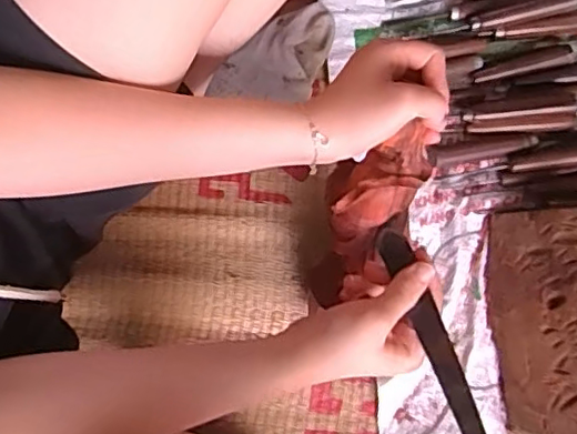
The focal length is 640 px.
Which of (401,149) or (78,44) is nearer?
(78,44)

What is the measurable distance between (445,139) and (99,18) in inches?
16.51

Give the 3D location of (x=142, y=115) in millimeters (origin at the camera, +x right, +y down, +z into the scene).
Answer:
(-88, -61, 378)

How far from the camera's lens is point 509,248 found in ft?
2.09

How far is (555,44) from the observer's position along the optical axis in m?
0.67

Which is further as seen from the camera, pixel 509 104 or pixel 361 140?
pixel 509 104

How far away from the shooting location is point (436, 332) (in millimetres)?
450

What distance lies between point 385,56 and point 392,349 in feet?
0.64

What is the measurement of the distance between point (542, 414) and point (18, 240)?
47.9 cm

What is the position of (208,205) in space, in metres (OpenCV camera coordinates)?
(-0.081, -0.011, 0.636)

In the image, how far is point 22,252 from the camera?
1.320ft

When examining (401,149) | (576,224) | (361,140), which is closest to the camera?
(361,140)

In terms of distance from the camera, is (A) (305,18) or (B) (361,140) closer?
(B) (361,140)

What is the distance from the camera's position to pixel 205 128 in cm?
39.1

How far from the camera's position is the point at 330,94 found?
412 millimetres

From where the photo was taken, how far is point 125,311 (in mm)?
621

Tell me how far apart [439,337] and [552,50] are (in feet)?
1.23

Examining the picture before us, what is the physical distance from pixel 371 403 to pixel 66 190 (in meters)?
0.38

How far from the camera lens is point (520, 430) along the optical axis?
62.3 cm

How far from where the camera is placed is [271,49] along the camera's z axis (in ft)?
2.08

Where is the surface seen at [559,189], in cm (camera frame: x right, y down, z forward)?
(26.6, -2.9, 65.2)

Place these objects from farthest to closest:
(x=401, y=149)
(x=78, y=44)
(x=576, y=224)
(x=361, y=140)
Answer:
(x=576, y=224), (x=401, y=149), (x=361, y=140), (x=78, y=44)

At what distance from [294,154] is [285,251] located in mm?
237
